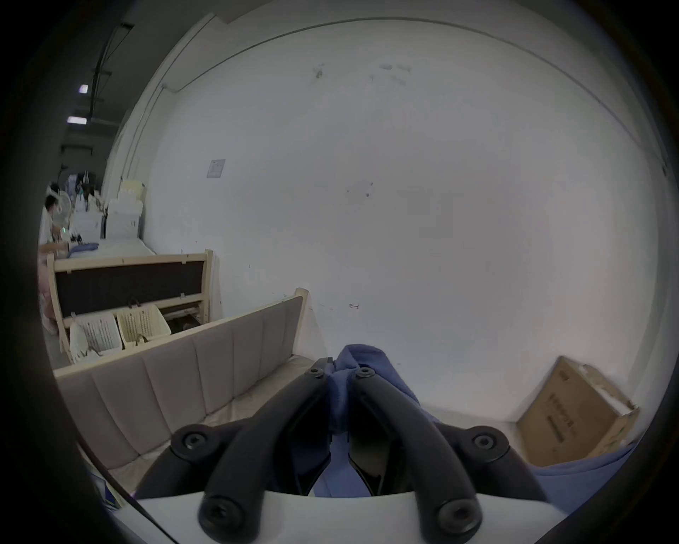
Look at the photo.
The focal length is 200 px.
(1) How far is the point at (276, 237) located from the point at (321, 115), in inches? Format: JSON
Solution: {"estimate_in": 31.4}
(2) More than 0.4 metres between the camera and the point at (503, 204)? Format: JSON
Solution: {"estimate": true}
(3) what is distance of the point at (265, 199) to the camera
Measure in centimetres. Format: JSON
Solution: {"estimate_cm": 113.4}
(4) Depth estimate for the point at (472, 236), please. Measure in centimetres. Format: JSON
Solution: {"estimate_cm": 75.5}
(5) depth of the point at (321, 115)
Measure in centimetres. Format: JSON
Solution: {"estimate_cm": 96.4}
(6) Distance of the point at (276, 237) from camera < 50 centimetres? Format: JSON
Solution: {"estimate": false}
